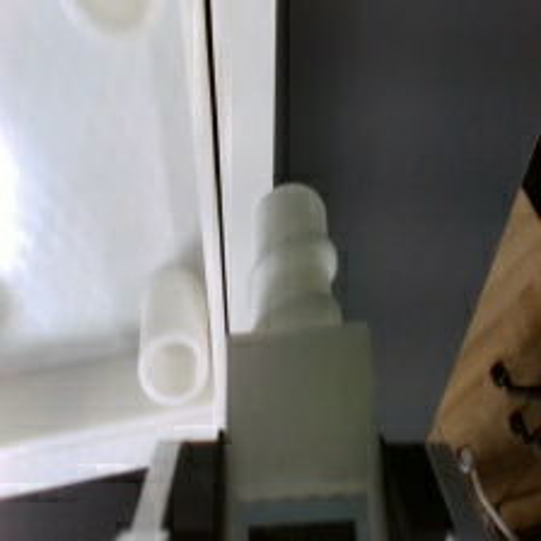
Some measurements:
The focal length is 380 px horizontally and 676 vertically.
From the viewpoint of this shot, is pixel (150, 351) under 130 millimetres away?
Nope
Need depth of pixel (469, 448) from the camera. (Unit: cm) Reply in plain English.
The camera sees pixel (469, 448) at a depth of 210 centimetres.
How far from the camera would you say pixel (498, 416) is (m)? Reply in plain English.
The range from the camera to pixel (498, 416) is 2.05 metres.
